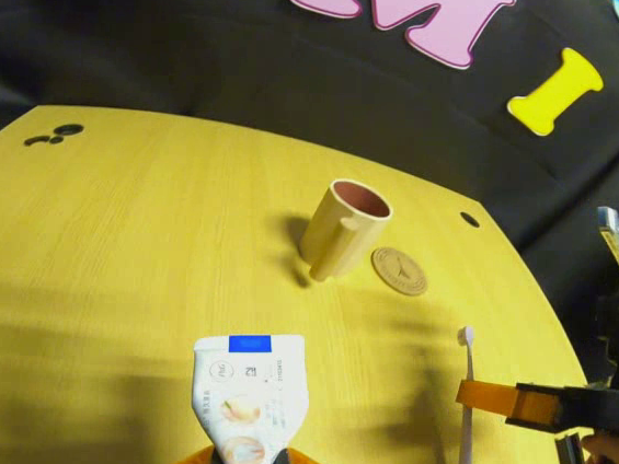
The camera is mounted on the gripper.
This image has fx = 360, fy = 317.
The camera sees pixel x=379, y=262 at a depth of forty-seven centimetres.
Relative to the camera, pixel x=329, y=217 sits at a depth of thirty-eight centimetres.
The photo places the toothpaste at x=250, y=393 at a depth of eleven centimetres.
